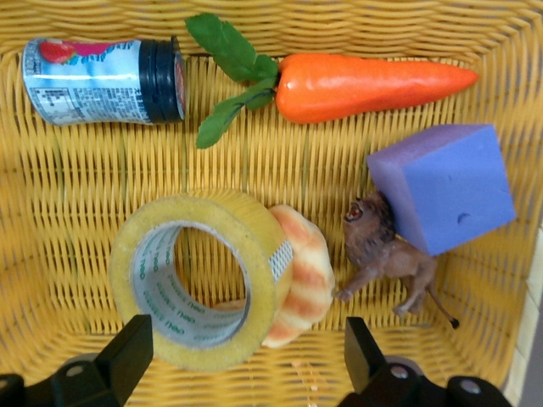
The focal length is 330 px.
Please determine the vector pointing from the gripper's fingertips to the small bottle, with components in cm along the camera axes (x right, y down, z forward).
(-8.2, -12.7, 1.3)
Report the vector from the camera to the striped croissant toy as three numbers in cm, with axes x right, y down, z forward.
(2.3, 5.3, 23.2)
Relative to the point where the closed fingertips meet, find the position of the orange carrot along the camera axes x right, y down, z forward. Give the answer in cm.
(7.3, -13.4, 4.1)
